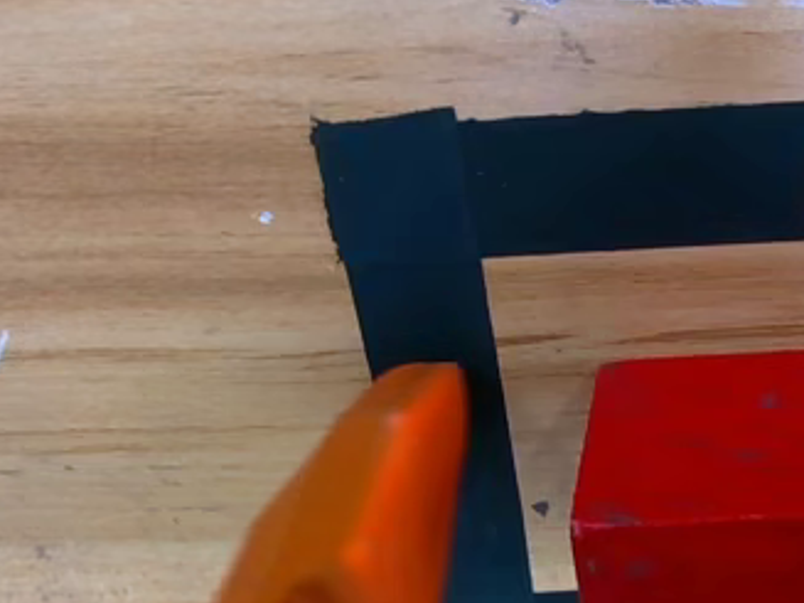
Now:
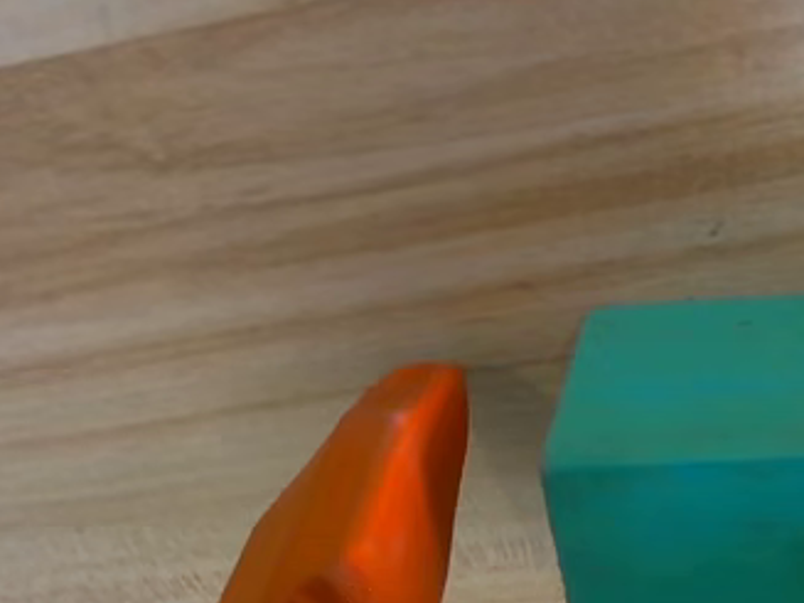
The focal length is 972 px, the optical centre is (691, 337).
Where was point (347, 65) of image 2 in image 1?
out of view
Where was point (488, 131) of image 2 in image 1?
out of view
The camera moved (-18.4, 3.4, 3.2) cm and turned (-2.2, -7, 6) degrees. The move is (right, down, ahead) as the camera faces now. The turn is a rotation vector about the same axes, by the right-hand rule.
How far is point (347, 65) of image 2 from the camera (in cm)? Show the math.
Same point in image 1: out of view, so can't triangulate
Depth by eye ≈ 13.1 cm
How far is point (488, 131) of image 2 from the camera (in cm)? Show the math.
Same point in image 1: out of view, so can't triangulate
Depth by eye ≈ 13.5 cm
